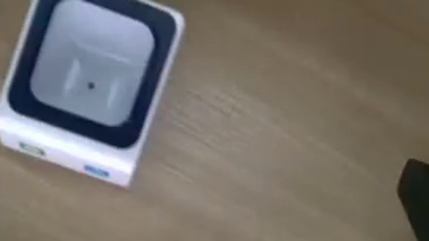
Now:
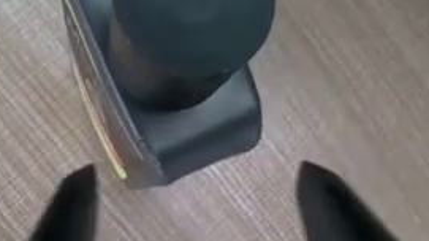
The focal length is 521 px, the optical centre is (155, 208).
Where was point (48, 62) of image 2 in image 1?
out of view
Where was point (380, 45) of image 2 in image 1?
out of view
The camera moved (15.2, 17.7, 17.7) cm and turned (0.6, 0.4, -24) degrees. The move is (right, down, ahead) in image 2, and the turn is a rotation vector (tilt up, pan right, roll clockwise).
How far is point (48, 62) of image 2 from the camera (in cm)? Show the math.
Same point in image 1: out of view, so can't triangulate
Depth ≈ 23.3 cm
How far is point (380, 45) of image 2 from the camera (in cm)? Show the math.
Same point in image 1: out of view, so can't triangulate
Depth ≈ 25.9 cm
